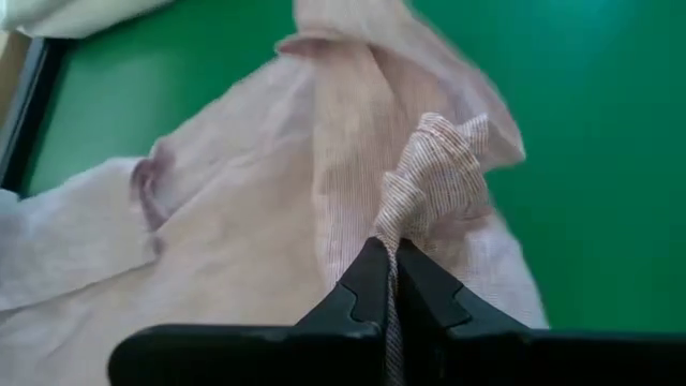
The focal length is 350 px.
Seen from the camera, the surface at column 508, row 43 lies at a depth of 26.4 cm.
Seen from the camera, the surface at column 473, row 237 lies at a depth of 13.5 cm.
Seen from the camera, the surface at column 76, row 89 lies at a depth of 44.1 cm.
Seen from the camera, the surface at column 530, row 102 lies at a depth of 25.0 cm.
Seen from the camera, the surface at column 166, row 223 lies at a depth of 33.2 cm.
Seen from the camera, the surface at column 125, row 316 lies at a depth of 32.4 cm.
